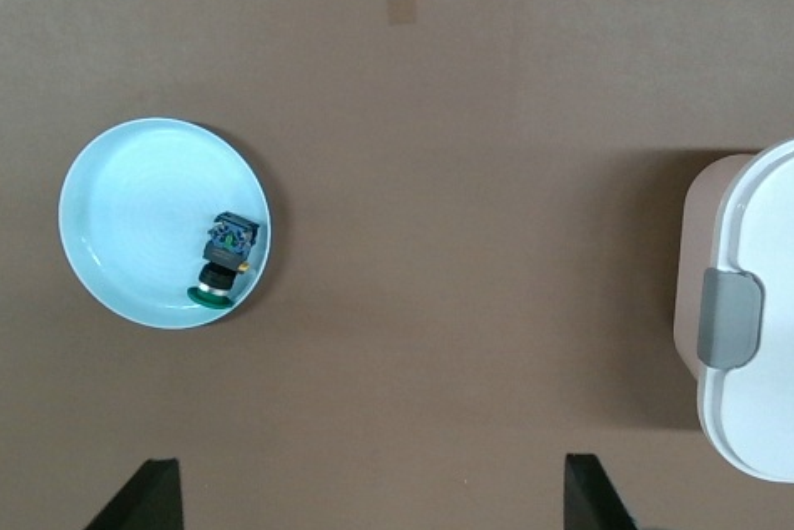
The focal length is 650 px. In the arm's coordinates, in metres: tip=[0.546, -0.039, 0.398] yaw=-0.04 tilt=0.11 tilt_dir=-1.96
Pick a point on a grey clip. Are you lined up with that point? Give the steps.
Grey clip: at (731, 316)
Where the gripper would land: (424, 202)
Error right in the image ≈ 0.202 m
Error up in the image ≈ -0.051 m
Image right, in the arm's axes = (cos(yaw), sin(yaw)) = (cos(-0.04), sin(-0.04)) = (0.999, -0.040)
Image up, in the arm's axes = (-sin(yaw), cos(yaw)) = (0.040, 0.999)
Move = error right × image right + error up × image up = 0.202 × (0.999, -0.040) + (-0.051) × (0.040, 0.999) = (0.200, -0.059) m
Goal = tip + move = (0.546, -0.039) + (0.200, -0.059) = (0.746, -0.098) m
Length of the move = √(0.200² + (-0.059)²) = 0.209 m
Lined up (within 0.02 m)? 0.209 ≥ 0.02, so no
